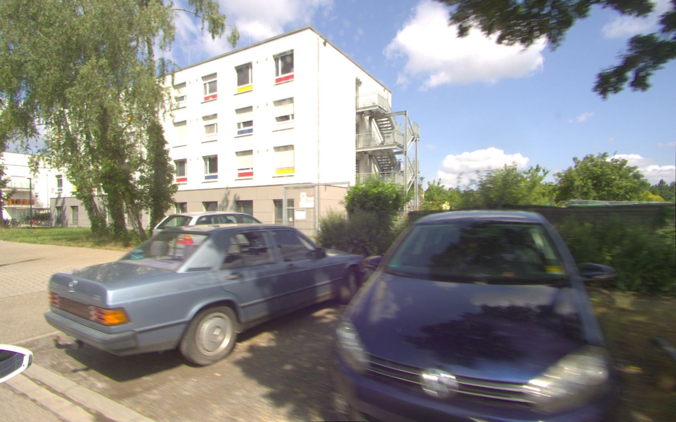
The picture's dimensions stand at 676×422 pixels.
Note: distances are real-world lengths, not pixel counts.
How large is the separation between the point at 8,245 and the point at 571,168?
27.6m

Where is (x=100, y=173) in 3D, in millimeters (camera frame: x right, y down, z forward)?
(-8270, -1467, 12020)

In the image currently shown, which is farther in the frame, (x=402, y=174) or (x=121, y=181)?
(x=402, y=174)

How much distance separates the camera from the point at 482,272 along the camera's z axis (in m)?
4.51

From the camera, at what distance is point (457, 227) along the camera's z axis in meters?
3.35

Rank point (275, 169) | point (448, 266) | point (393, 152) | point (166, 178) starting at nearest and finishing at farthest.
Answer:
point (448, 266), point (166, 178), point (275, 169), point (393, 152)

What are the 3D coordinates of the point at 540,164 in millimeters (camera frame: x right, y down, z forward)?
(17240, -4349, 29543)

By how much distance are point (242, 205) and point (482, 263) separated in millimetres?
21022

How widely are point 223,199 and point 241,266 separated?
21.0 metres

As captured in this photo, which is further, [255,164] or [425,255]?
[255,164]

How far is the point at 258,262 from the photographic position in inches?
172

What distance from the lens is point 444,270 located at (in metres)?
3.99

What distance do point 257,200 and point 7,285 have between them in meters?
16.2

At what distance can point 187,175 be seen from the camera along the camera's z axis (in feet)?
87.7

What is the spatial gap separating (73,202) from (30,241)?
25.0m

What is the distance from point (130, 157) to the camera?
1279 cm

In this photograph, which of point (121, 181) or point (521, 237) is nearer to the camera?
point (521, 237)

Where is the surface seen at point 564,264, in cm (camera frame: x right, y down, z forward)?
(172, 35, 263)

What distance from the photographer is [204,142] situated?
83.2 feet

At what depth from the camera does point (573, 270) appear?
251 centimetres

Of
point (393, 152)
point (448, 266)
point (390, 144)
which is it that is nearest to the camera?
point (448, 266)

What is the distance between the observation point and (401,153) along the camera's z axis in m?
25.4

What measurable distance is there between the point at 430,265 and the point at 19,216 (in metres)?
68.7
